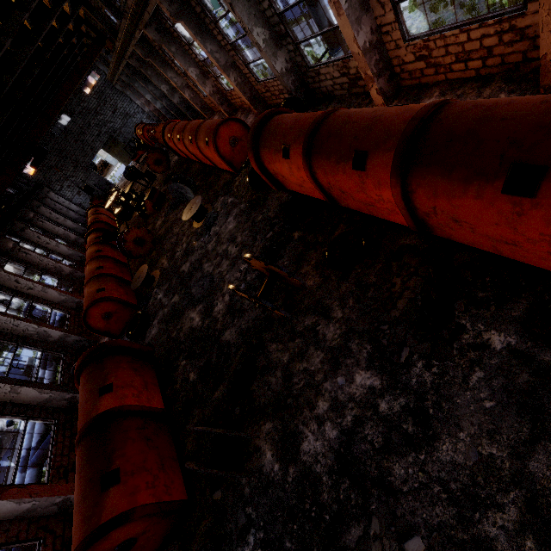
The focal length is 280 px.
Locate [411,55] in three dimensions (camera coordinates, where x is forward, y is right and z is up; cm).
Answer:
(793, 390, 633)

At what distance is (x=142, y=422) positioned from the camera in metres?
8.33

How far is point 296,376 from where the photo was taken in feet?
22.3

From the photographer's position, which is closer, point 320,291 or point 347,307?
point 347,307

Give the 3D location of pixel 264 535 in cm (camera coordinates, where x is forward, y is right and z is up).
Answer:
(567, -22, -534)

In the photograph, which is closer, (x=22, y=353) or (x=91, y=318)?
(x=91, y=318)

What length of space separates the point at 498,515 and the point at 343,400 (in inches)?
105

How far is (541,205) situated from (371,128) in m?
3.38

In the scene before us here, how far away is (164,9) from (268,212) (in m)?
10.4

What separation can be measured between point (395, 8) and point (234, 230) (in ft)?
28.0

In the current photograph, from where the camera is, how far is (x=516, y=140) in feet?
12.4

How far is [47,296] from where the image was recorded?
1816cm

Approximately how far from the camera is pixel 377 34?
7.89 metres

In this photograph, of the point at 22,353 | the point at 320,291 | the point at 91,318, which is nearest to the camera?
the point at 320,291

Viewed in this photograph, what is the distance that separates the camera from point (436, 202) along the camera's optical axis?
4977mm

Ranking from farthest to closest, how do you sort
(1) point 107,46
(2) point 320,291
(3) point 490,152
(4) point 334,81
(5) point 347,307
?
(1) point 107,46, (4) point 334,81, (2) point 320,291, (5) point 347,307, (3) point 490,152

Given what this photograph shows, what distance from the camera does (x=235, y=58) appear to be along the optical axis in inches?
547

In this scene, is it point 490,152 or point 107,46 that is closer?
point 490,152

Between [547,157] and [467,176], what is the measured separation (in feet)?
2.99

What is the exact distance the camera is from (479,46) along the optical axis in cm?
665

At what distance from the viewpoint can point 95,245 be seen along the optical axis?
19875 millimetres

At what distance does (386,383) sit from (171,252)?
13.5m

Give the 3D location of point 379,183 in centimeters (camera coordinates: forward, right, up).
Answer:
(584, 220, 194)
